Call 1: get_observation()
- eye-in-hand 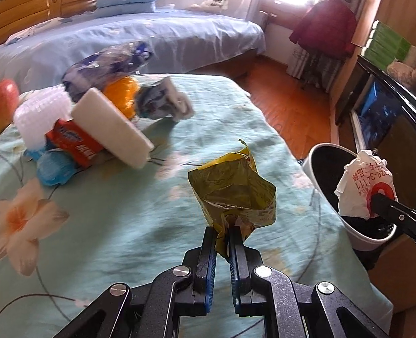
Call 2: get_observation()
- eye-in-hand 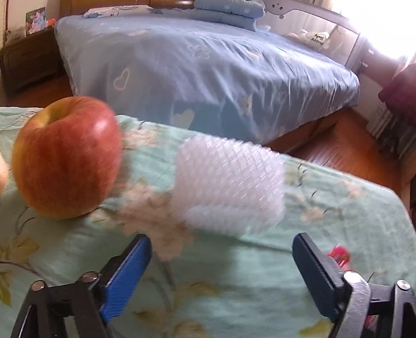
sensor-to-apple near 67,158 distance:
0.093m
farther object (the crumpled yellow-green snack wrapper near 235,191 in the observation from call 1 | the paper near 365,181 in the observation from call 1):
the paper
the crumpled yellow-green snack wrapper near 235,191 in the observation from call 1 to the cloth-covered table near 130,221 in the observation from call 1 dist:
0.097m
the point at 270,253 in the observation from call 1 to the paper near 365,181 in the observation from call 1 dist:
0.108m
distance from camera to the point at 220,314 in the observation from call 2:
0.107m
